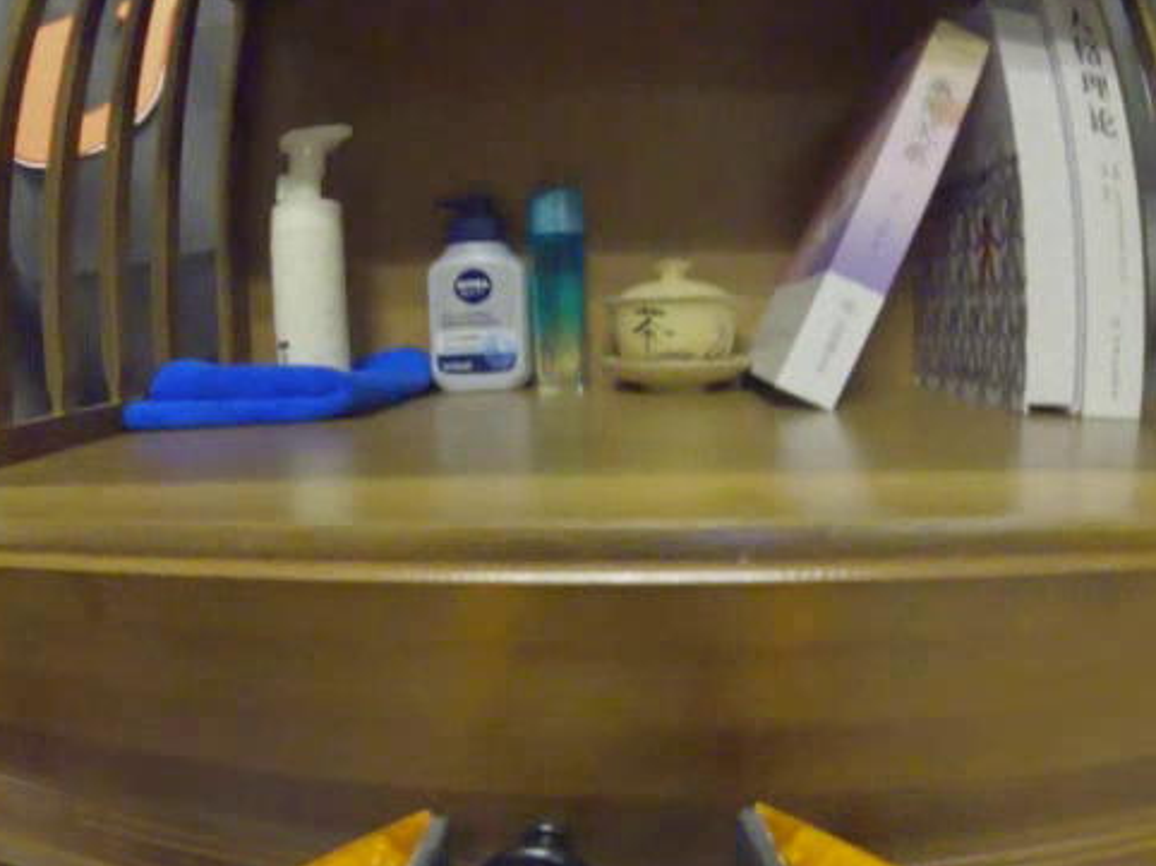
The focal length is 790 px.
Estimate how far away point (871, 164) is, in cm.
31.0
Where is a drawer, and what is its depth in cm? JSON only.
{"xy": [631, 723], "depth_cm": 15.4}
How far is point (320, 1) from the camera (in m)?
0.405
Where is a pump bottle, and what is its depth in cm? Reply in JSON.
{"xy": [308, 248], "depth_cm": 40.7}
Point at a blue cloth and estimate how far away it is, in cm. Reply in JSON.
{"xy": [274, 392], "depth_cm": 35.9}
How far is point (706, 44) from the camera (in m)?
0.412
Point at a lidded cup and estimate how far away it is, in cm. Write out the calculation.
Position in the image: (675, 320)
Edges: (610, 326), (739, 326)
Apparent size = 739 - 610 = 129 px
True size ≈ 7.1 cm
Distance = focal length · true size / apparent size = 790 · 7.1 / 129 = 43.5 cm
